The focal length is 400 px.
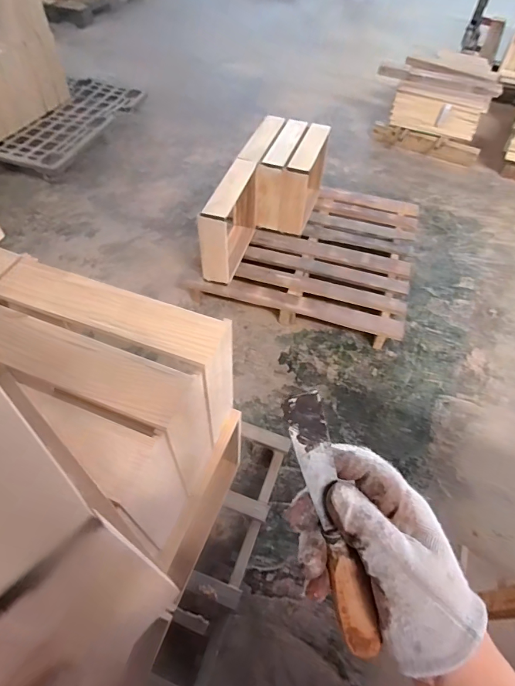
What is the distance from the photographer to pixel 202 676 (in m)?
0.995

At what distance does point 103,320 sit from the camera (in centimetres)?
72.0

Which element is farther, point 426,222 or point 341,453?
point 426,222

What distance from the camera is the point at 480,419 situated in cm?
151.1

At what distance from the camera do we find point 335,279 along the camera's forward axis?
1.839 metres

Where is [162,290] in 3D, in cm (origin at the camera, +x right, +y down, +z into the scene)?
(-43.6, -24.0, 184.2)

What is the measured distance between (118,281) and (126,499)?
4.876ft

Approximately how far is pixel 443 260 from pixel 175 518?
1839 millimetres

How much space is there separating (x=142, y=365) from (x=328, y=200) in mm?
1803

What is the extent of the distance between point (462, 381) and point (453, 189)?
1355 millimetres

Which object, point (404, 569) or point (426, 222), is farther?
point (426, 222)

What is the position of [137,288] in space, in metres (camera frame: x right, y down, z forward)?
(-0.555, -0.254, 1.865)

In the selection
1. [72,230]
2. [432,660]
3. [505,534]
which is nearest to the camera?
[432,660]

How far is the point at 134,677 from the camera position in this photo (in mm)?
955

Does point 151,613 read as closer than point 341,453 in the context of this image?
No

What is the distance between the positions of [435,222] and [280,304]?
43.59 inches

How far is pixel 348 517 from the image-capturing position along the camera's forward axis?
0.244 m

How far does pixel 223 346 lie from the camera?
717 mm

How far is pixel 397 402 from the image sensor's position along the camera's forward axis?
1.581 meters

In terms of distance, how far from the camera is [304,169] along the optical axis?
5.589 ft

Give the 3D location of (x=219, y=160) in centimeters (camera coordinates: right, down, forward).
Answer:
(-22.8, -108.1, 239.2)

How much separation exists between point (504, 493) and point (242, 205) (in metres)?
1.524

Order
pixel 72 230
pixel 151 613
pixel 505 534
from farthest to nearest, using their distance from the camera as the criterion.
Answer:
pixel 72 230 → pixel 505 534 → pixel 151 613
